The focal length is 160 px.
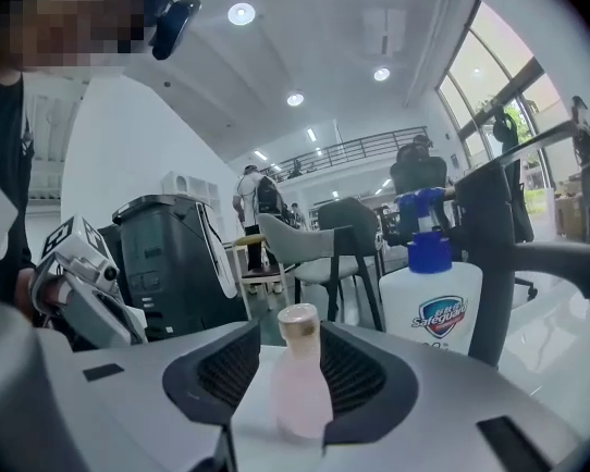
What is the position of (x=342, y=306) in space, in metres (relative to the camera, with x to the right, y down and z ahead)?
(0.401, 0.585, 1.284)

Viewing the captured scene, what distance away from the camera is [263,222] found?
78.7cm

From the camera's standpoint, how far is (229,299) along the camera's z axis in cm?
111.7

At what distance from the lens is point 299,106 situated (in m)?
5.135

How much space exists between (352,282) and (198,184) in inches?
105.71

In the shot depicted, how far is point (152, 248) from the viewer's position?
2.410ft

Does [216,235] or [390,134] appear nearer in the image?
[216,235]

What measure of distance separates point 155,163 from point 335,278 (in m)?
2.770

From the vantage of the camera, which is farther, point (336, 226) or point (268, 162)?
point (268, 162)

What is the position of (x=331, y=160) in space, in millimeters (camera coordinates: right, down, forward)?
(1429, -2934, 6003)

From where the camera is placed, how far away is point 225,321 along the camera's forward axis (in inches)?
39.36

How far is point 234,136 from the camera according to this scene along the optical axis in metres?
5.933

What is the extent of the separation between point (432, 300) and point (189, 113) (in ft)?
23.330

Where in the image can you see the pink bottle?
(300, 392)

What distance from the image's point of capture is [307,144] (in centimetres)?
655.5

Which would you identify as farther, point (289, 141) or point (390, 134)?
point (289, 141)

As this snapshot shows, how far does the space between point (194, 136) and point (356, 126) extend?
6.126 meters

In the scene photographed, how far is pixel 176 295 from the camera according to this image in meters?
0.744
